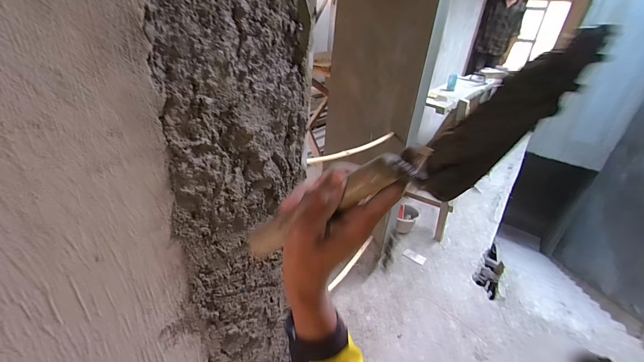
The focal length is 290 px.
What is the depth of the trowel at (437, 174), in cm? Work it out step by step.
Opposite edges: (251, 254), (613, 31)
Actual size ~ 36.8 cm
Apparent size = sqrt((613 - 251)**2 + (254 - 31)**2) = 425 px
Depth = focal length * actual size / apparent size = 290 * 36.8 / 425 = 25.1 cm
